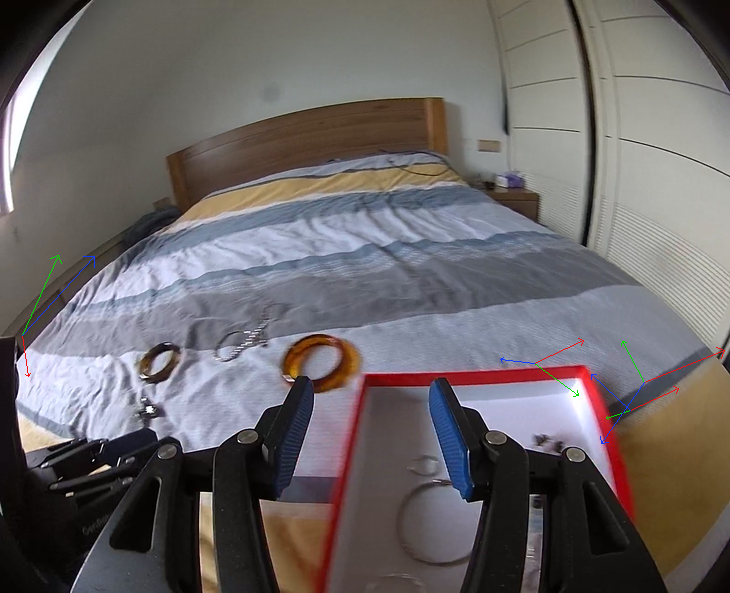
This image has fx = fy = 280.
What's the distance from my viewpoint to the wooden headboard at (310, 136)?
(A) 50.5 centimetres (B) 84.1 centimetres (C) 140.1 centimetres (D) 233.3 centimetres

(C)

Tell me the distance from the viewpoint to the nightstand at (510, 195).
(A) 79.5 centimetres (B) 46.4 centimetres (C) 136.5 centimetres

(C)

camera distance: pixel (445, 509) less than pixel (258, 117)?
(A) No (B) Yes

(B)

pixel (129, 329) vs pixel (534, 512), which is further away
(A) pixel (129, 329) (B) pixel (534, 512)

(A)

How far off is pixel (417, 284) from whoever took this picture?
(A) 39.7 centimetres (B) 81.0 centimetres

(A)

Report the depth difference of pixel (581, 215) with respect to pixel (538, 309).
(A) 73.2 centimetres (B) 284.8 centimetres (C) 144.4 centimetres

(A)

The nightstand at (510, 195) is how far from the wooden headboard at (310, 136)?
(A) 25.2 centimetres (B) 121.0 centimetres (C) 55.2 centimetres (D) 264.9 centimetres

(B)

